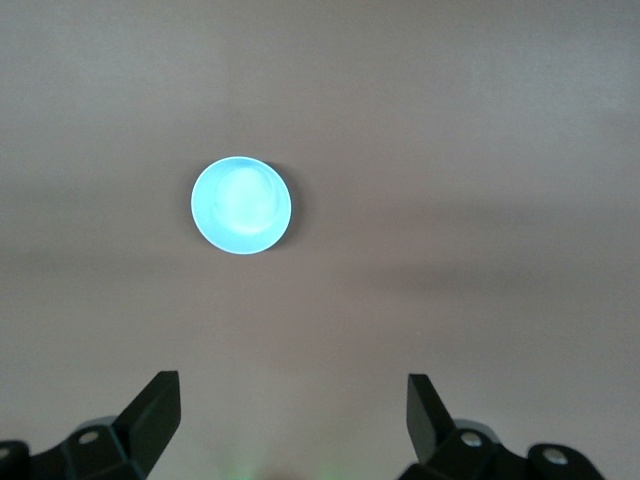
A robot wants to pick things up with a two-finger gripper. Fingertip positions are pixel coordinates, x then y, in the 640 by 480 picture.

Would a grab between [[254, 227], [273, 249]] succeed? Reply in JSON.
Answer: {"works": true}

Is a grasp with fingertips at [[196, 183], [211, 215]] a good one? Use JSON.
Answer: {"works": false, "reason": "too_narrow"}

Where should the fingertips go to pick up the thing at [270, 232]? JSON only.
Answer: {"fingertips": [[187, 202], [222, 205]]}

